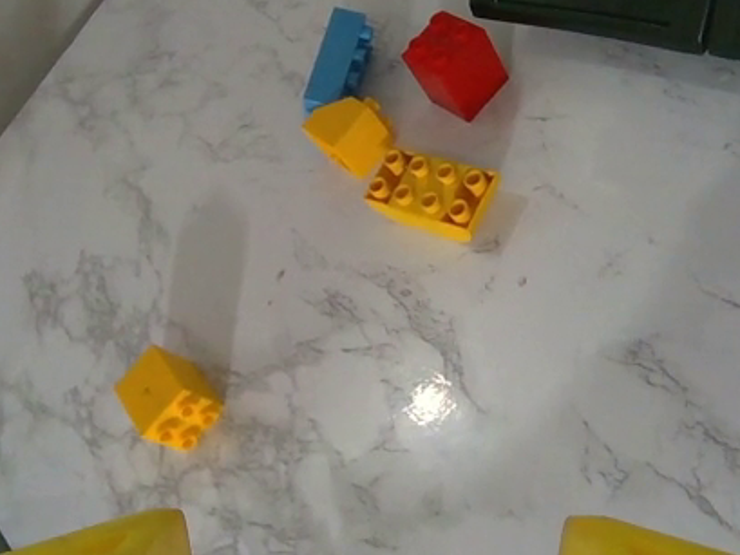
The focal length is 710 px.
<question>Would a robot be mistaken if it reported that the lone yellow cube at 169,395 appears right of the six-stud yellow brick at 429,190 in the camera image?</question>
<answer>yes</answer>
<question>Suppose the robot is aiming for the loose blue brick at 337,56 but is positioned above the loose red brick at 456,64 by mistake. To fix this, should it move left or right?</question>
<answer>left</answer>
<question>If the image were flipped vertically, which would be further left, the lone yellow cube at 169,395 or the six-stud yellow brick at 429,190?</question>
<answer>the lone yellow cube</answer>
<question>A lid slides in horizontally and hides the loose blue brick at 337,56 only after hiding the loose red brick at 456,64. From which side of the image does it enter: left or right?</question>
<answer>right</answer>
